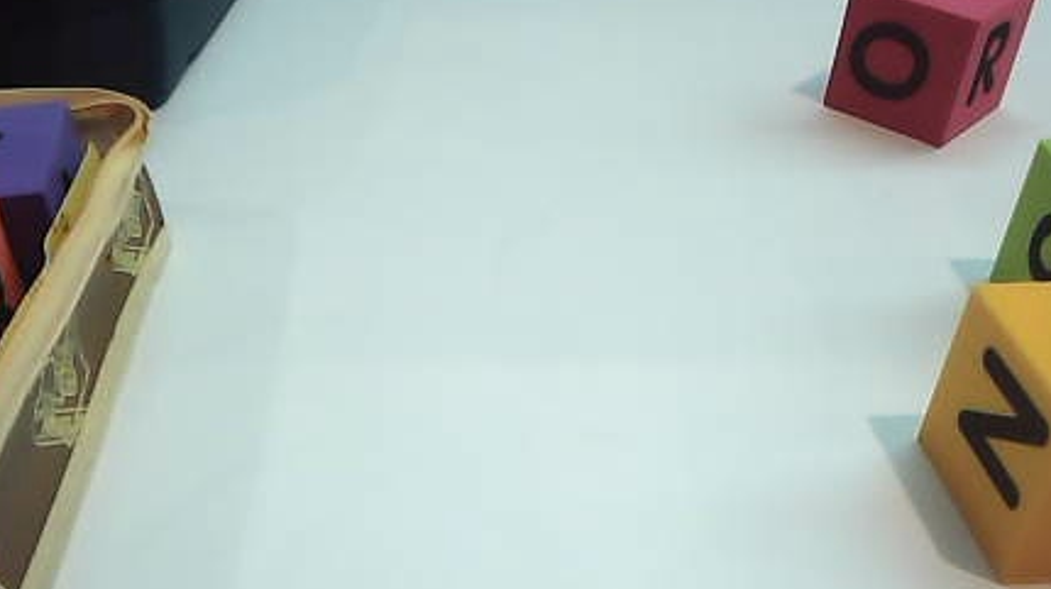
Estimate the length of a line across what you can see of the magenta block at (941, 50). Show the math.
Actual span ≈ 6.6 cm
Edge pixels: (847, 19), (1007, 72)
Span in pixels = √((1007 - 847)² + (72 - 19)²) = 169 px
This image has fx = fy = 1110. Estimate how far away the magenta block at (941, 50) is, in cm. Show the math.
Depth = focal length × actual span / span in pixels = 1110 × 6.6 / 169 = 43.3 cm
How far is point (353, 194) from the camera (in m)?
0.393
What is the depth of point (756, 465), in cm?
28.8
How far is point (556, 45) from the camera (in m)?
0.494
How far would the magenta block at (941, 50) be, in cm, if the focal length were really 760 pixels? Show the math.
Depth = focal length × actual span / span in pixels = 760 × 6.6 / 169 = 29.7 cm
